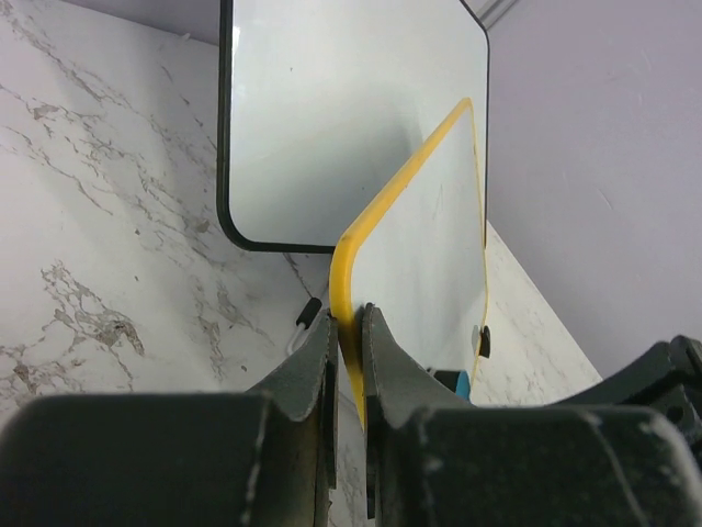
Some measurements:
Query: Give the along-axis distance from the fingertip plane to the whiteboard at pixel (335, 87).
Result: 21.4cm.
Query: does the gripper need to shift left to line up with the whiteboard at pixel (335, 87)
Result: Yes.
